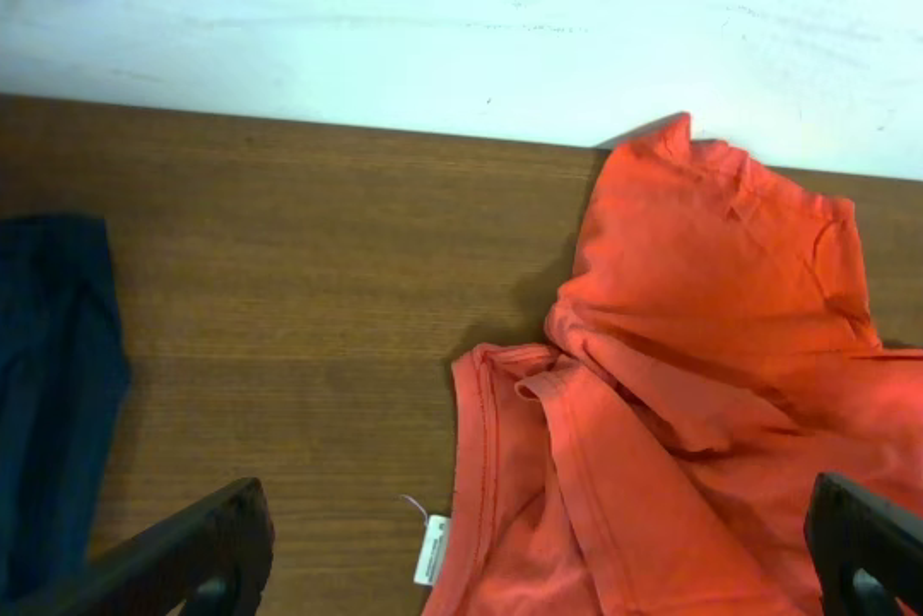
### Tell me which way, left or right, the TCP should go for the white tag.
To center on the white tag, the arm must translate left.

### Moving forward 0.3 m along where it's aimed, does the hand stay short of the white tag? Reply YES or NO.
NO

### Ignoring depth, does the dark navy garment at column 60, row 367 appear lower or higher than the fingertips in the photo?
In the photo, the dark navy garment at column 60, row 367 appears higher than the fingertips.

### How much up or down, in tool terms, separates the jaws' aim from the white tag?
From the hand camera's perspective, the white tag is offset from the gripper centerline by 0.155 m down.

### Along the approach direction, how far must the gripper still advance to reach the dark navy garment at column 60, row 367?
The gripper's remaining advance to be level with the dark navy garment is 0.142 m.

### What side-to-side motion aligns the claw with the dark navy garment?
The left/right gap between the gripper fingers and the dark navy garment measures 0.220 m to the left.

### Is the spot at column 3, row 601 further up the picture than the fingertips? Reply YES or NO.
NO.

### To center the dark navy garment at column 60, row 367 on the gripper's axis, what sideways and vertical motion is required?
The alignment correction needed for the dark navy garment at column 60, row 367 in the gripper's frame is 0.220 m to the left and 0.061 m down.

